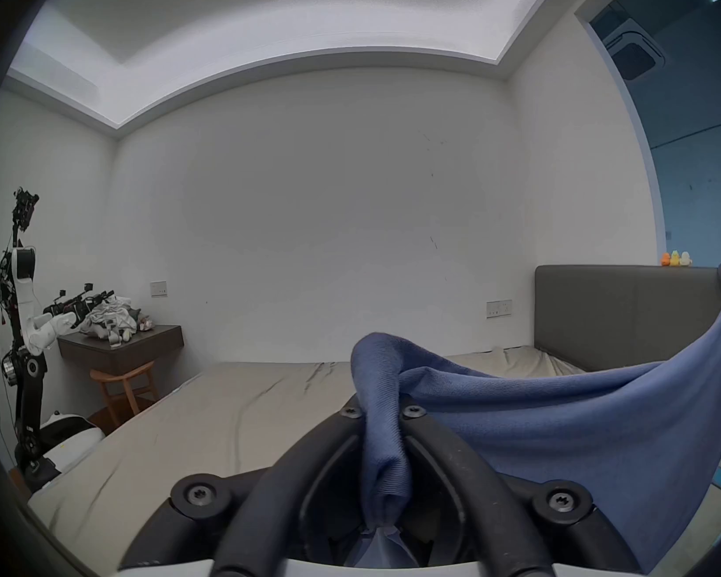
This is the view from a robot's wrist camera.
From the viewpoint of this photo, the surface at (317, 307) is 1.35 m away.
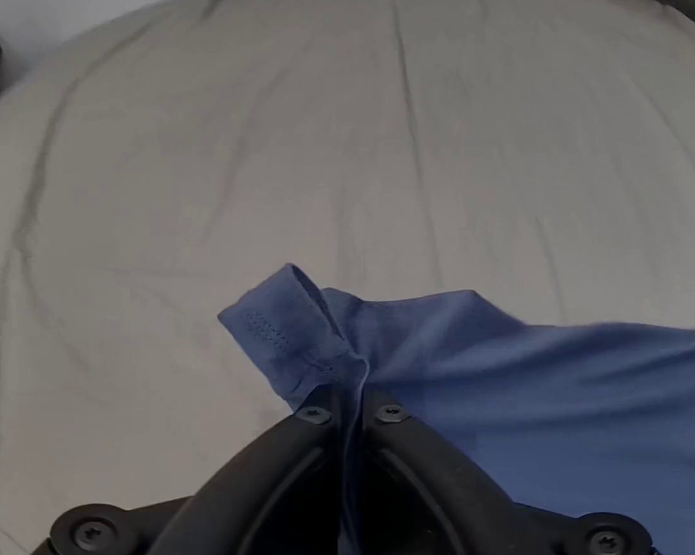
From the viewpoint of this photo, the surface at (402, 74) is 0.34 m away.
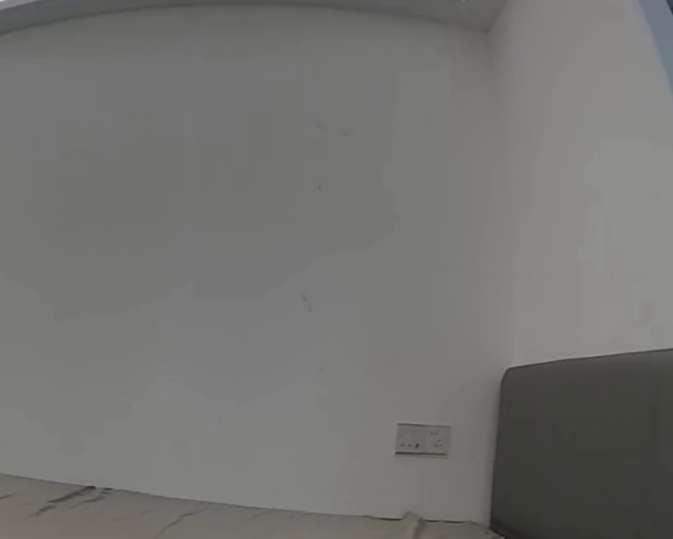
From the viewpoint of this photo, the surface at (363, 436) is 1.39 m away.
